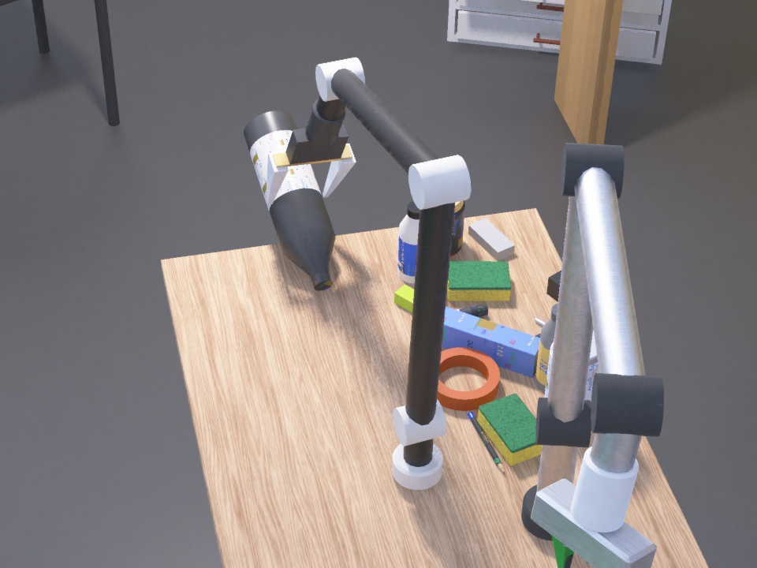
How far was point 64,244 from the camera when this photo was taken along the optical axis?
3674 mm

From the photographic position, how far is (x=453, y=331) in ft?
8.021

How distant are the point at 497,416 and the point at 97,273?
1519 millimetres

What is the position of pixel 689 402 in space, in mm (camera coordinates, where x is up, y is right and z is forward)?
(-243, 638, 3339)

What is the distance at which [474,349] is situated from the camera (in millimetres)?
2447

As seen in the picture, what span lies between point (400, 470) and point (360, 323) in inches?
13.15

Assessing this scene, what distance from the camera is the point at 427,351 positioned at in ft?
6.851

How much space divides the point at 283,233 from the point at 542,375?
1.569ft

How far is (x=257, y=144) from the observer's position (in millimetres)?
2636

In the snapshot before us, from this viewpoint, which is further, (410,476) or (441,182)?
(410,476)

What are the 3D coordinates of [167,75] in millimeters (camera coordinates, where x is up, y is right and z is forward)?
(535, -541, 4177)

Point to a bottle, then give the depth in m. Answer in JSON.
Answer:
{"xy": [293, 199], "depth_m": 2.573}

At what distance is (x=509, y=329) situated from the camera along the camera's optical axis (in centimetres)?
243.9

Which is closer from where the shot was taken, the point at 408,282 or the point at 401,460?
the point at 401,460

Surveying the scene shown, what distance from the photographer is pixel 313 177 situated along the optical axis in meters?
2.618

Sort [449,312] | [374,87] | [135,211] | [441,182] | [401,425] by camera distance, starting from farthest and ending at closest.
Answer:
[374,87] > [135,211] > [449,312] > [401,425] > [441,182]

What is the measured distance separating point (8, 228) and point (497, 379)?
168.8 cm

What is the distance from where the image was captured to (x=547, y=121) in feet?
13.303

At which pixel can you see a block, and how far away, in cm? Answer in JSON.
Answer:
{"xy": [491, 239], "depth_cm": 263.9}
